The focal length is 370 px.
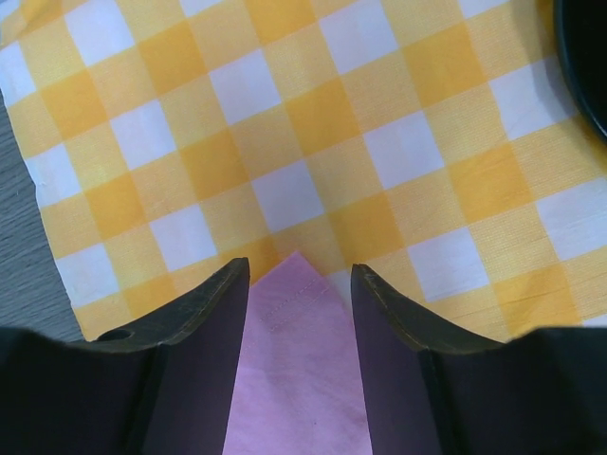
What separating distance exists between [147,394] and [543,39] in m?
0.172

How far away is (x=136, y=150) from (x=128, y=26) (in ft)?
0.179

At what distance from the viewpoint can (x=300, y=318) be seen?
6.36 inches

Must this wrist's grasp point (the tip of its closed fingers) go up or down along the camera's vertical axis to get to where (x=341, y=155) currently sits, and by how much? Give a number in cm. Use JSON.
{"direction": "up", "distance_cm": 4.8}

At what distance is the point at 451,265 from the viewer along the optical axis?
0.151 meters

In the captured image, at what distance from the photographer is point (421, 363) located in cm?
6.1

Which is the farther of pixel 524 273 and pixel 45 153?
pixel 45 153

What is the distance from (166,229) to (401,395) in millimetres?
132

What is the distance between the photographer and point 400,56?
5.83 inches

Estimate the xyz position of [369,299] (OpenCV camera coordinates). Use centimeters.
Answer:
(1.9, 2.1, 10.7)

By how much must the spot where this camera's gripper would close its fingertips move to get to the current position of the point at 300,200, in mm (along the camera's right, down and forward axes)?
(1, -29, 11)

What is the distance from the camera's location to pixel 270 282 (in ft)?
0.533

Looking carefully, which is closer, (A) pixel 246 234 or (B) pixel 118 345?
(B) pixel 118 345

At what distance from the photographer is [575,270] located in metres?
0.143

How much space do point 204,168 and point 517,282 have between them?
0.140 m

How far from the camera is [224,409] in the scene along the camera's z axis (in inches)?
4.27

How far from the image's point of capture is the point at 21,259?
18.8cm

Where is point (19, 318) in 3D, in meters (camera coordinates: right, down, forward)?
(-0.148, 0.048, 0.191)

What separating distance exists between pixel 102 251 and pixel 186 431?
12.5 centimetres

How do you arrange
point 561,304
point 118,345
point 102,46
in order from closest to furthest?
point 118,345
point 561,304
point 102,46

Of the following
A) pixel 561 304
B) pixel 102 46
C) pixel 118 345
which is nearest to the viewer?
pixel 118 345

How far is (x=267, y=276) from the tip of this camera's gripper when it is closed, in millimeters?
19

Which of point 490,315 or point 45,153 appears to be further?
point 45,153

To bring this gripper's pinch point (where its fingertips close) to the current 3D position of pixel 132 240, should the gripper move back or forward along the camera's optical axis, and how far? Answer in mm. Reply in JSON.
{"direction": "forward", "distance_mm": 24}

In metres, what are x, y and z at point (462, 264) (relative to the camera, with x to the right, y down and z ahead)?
(0.064, 0.015, 0.151)

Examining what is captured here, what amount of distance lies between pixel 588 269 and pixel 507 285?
3.0cm

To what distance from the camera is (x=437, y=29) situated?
0.145m
